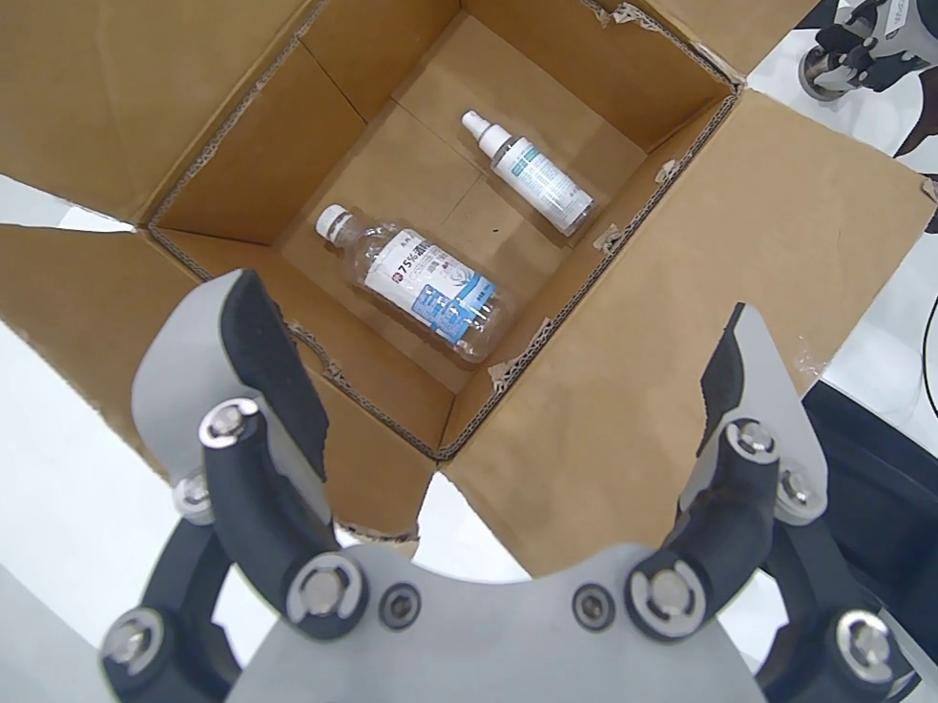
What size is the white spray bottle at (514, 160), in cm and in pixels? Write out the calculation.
Actual span ≈ 14.2 cm
Opposite edges: (463, 114), (583, 221)
Apparent span = √((583 − 463)² + (221 − 114)²) = 161 px
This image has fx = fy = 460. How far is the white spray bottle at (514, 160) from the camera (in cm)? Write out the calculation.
Distance from the camera = focal length × actual span / apparent span = 460 × 14.2 / 161 = 40.6 cm
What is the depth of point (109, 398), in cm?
15.3
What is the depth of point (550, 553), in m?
0.235
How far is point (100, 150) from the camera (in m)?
0.230
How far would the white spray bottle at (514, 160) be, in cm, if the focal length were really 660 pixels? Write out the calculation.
Distance from the camera = focal length × actual span / apparent span = 660 × 14.2 / 161 = 58.2 cm
